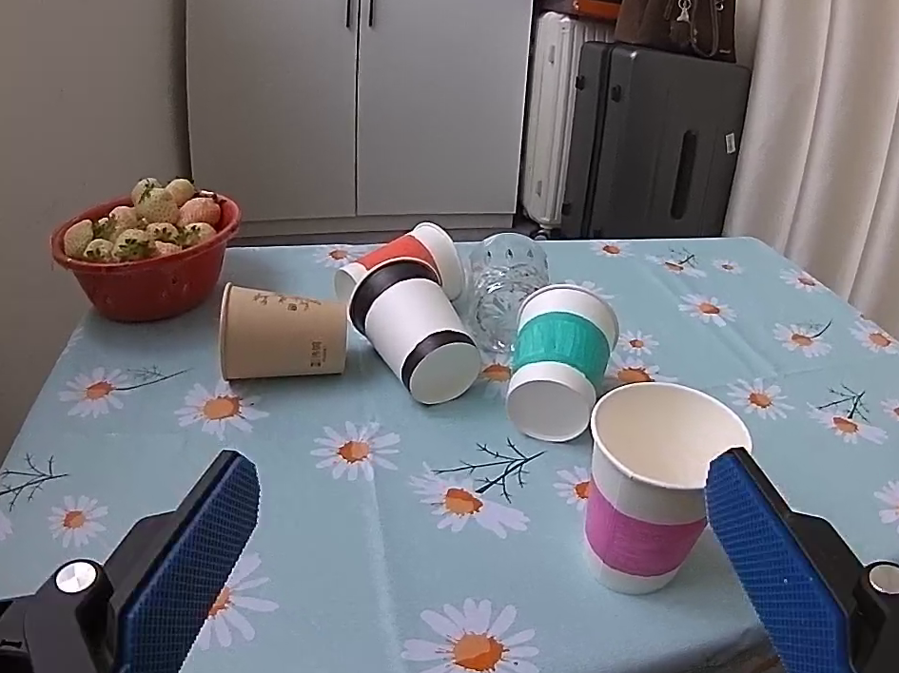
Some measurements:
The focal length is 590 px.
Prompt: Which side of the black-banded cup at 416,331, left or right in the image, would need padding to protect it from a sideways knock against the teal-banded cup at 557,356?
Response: Right

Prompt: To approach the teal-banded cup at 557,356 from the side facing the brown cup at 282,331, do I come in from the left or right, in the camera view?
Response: Left

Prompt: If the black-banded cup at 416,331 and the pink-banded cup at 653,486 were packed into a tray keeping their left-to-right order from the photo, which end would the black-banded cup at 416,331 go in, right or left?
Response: Left

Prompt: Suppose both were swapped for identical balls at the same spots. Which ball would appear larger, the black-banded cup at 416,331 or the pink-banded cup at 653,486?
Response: The pink-banded cup

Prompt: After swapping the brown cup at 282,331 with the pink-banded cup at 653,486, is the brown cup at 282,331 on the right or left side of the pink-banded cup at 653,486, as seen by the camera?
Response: Right

